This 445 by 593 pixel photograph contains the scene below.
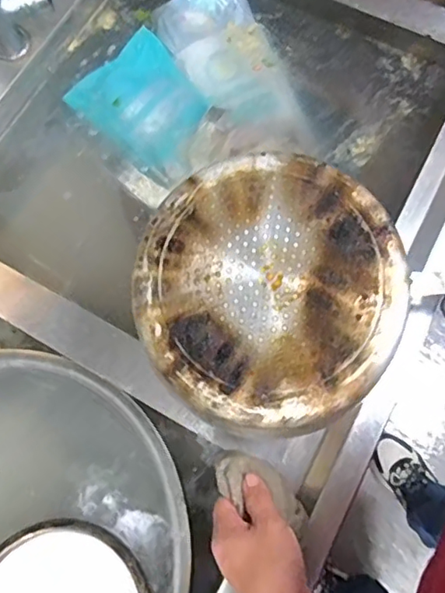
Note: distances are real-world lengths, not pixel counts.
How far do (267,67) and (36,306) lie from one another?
0.45 m

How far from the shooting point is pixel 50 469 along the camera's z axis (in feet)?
2.38

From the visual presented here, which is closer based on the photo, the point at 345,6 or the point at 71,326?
the point at 71,326

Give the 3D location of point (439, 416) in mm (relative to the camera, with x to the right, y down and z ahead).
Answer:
(524, 287, 1361)

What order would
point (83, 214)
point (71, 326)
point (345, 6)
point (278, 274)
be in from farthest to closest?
point (83, 214) > point (345, 6) > point (71, 326) > point (278, 274)

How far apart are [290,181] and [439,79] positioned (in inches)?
18.24

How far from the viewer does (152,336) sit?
0.40 metres

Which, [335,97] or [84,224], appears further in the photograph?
[84,224]

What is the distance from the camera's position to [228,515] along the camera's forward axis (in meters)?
0.49

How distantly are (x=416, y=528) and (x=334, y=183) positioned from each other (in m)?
0.96

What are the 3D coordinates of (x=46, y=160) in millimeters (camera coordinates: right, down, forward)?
(-264, -205, 821)

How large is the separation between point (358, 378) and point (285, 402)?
0.171 feet

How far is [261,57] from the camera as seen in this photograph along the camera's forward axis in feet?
2.48

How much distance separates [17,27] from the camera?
703 millimetres

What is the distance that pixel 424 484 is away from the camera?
1235 mm

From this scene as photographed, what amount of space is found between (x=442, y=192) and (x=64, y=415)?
540mm

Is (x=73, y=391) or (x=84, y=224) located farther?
(x=84, y=224)

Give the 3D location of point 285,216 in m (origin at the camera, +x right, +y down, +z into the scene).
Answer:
(0.047, -0.060, 0.406)

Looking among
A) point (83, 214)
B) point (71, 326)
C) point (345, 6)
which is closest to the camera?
point (71, 326)

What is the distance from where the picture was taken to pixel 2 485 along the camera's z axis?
72.7 cm

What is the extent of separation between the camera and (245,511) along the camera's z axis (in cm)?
48.6

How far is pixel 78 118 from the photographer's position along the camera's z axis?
77.8 centimetres

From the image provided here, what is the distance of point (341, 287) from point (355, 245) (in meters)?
0.03
